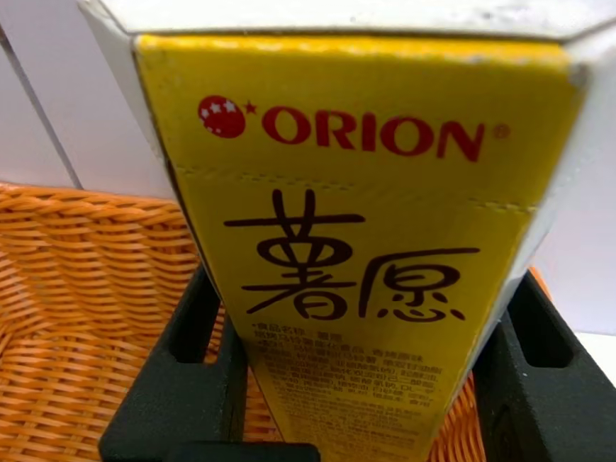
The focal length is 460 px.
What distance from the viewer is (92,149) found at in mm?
193

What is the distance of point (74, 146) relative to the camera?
0.19m

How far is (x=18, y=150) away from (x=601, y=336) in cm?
31.6

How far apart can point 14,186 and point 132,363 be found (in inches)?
4.00

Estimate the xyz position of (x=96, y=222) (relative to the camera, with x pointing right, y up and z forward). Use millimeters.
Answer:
(-90, 4, 197)

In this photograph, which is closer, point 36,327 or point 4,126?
point 4,126

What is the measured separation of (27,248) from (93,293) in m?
0.04

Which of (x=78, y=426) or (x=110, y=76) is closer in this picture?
(x=110, y=76)

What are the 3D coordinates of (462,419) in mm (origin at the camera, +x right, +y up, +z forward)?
(65, -79, 189)

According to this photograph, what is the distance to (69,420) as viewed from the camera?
0.21 m

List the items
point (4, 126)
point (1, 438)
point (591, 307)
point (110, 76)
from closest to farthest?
point (110, 76)
point (4, 126)
point (1, 438)
point (591, 307)

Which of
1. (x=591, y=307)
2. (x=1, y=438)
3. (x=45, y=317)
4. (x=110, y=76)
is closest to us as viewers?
(x=110, y=76)

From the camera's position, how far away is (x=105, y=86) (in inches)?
6.60

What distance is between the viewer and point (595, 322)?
0.879 ft

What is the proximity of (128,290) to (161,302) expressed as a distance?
0.02 meters

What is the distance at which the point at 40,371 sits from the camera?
0.750 feet

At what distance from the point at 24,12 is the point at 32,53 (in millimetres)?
15

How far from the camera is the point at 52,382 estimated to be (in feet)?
0.74

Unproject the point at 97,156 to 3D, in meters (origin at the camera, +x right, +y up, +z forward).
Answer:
(-0.090, 0.032, 0.197)

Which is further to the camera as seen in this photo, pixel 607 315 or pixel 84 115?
pixel 607 315

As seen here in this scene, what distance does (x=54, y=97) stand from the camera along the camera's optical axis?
173 millimetres

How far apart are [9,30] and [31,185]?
0.08 meters

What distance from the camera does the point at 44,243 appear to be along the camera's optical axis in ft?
0.68
